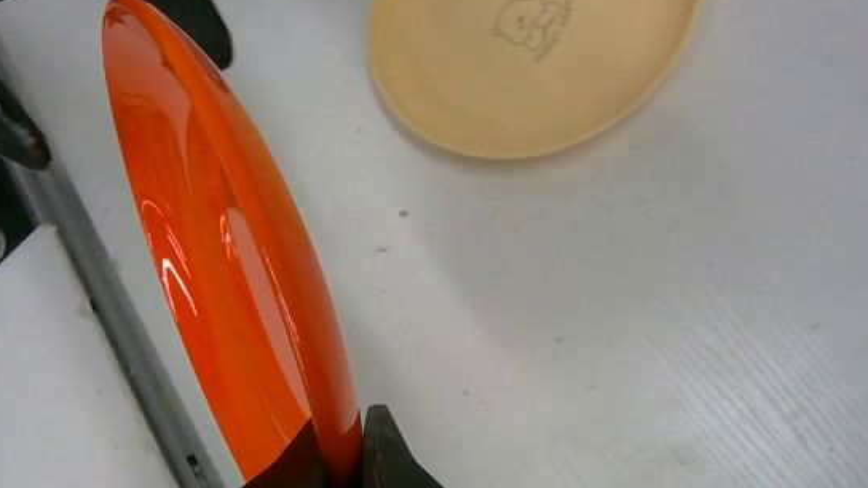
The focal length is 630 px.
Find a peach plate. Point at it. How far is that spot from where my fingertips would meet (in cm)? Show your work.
Where the fingertips would meet: at (354, 421), depth ~ 14.9 cm
Peach plate: at (533, 42), depth ~ 39.2 cm
Ahead = object depth - fingertip depth = 39.2 - 14.9 = 24.3 cm
Right of the fingertips ~ 10.3 cm
Down from the fingertips ~ -20.5 cm
Straight-line distance = sqrt(ahead**2 + right**2 + down**2) = sqrt(24.3**2 + 10.3**2 + (-20.5)**2) = 33.4 cm
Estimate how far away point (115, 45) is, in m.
0.16
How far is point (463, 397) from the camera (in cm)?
38.4
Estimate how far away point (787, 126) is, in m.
0.34
